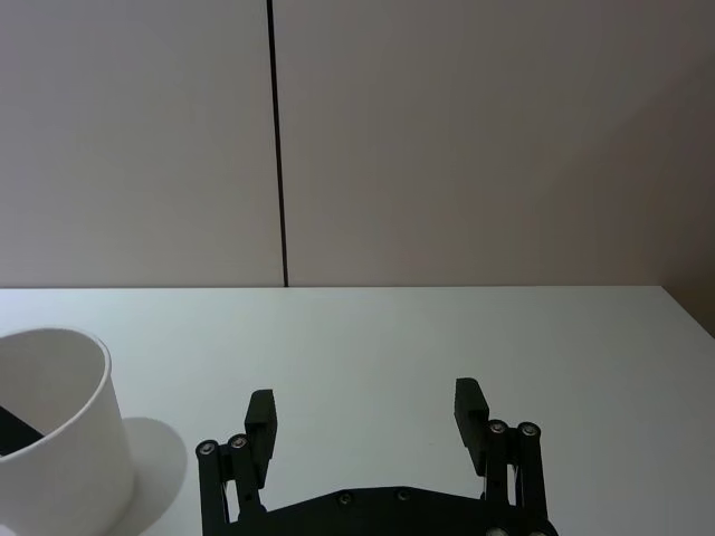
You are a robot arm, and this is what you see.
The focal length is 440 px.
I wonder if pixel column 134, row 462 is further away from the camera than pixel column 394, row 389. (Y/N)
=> N.
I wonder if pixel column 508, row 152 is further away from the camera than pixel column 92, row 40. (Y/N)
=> Y.
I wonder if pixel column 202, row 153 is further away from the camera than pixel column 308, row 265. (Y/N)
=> N.
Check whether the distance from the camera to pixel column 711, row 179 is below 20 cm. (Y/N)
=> N.
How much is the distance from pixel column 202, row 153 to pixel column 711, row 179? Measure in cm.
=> Straight line: 51.5 cm.
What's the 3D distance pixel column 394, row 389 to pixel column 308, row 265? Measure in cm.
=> Roughly 16.8 cm in a straight line.
